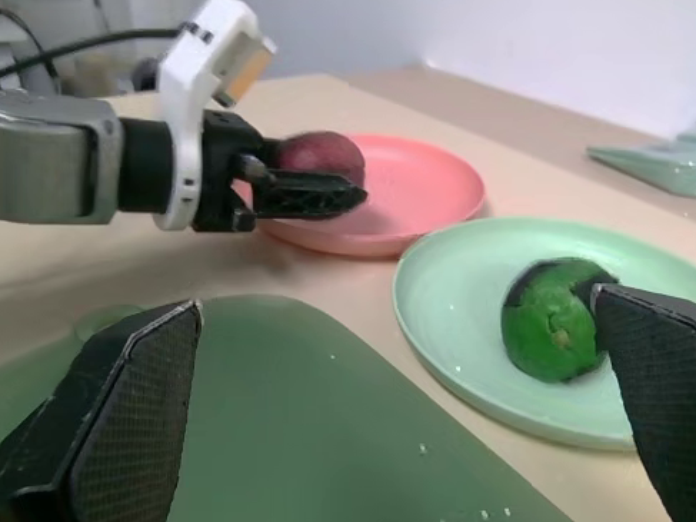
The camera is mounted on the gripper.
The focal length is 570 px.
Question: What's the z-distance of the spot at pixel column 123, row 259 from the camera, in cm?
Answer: 35.7

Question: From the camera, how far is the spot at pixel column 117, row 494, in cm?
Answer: 6.4

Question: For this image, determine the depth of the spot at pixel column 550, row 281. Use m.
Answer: 0.266

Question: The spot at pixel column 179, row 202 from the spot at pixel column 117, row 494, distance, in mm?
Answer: 237

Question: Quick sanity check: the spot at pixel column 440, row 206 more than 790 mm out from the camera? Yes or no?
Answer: No.

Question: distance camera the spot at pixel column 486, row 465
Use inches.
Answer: 9.1

